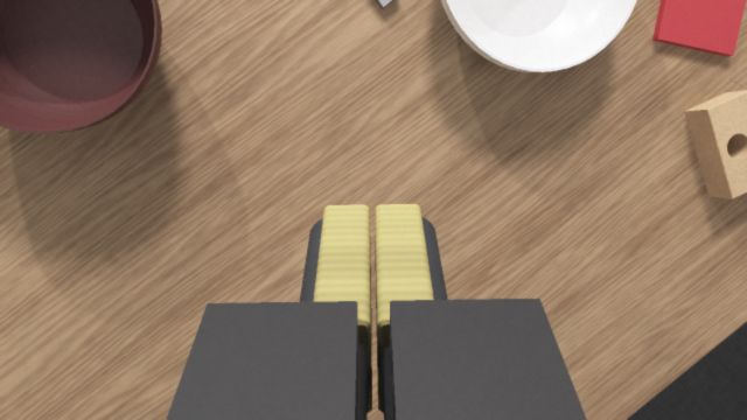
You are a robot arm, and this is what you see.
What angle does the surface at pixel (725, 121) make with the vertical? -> around 90 degrees
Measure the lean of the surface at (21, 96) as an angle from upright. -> around 36 degrees
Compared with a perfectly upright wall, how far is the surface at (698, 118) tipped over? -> around 0 degrees
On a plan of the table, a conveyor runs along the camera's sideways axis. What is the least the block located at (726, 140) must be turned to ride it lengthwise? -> around 67 degrees
